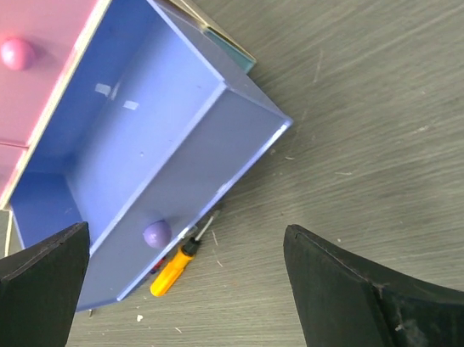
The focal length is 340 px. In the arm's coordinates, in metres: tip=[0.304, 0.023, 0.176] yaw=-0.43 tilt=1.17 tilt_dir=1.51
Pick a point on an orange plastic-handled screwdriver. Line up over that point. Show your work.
Orange plastic-handled screwdriver: pixel (174, 268)
Spot straight below the gripper: (318, 236)
Gap right in the picture ≈ -0.150 m
Gap up in the picture ≈ -0.033 m
Picture right, in the arm's axes = (cos(yaw), sin(yaw)) = (cos(-0.43), sin(-0.43)) = (0.909, -0.417)
Picture up, in the arm's axes = (-sin(yaw), cos(yaw)) = (0.417, 0.909)
Move = gap right * picture right + gap up * picture up = -0.150 * (0.909, -0.417) + (-0.033) * (0.417, 0.909) = (-0.150, 0.033) m
Goal = tip + move = (0.304, 0.023) + (-0.150, 0.033) = (0.154, 0.056) m
Distance to move = sqrt((-0.150)^2 + 0.033^2) = 0.154 m
Lined up to begin with (within 0.02 m)? 0.154 >= 0.02, so no
